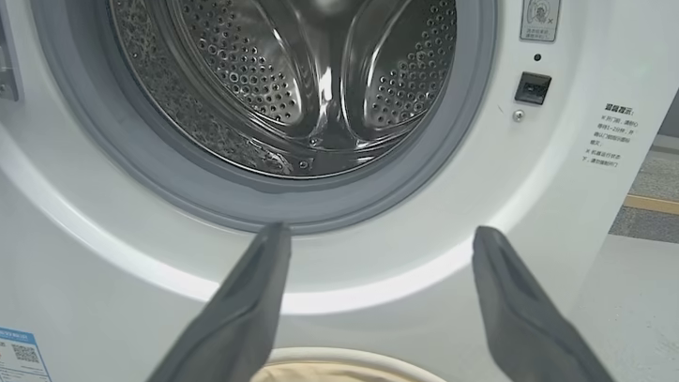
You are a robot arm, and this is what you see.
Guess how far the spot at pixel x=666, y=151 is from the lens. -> 117.6 centimetres
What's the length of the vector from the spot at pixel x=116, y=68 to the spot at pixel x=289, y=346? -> 29.7 centimetres
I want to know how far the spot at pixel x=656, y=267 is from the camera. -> 94.2 centimetres
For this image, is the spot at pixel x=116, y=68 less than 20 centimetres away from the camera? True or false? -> false
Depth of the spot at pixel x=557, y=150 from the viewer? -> 32.9 centimetres
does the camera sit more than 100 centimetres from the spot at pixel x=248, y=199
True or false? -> false
